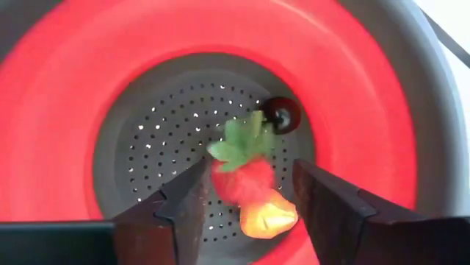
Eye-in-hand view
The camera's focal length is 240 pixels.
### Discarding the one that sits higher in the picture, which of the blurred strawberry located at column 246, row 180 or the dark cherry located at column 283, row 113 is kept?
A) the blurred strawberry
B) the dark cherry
A

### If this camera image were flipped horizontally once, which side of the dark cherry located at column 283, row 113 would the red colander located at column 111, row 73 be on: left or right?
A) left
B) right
B

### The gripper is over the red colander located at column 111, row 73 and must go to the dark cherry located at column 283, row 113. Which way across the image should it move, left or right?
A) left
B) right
B

